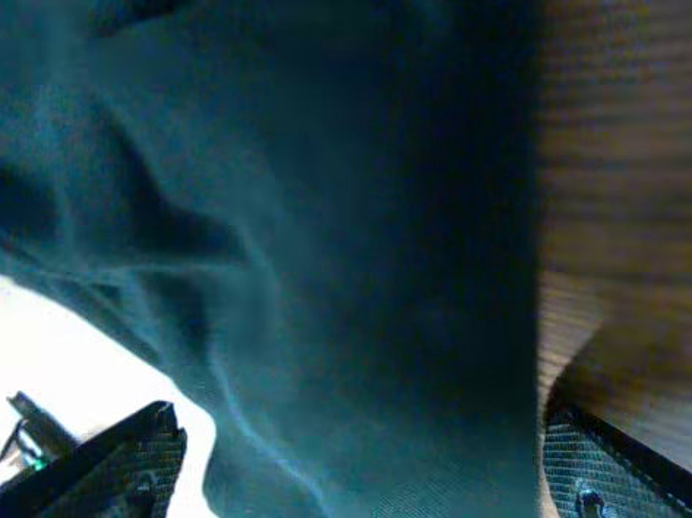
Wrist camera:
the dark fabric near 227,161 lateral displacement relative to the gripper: left 33 mm
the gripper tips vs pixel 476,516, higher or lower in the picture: higher
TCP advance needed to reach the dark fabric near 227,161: 39 mm
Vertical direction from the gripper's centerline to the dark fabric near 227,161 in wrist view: up
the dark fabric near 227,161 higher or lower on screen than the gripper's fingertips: higher
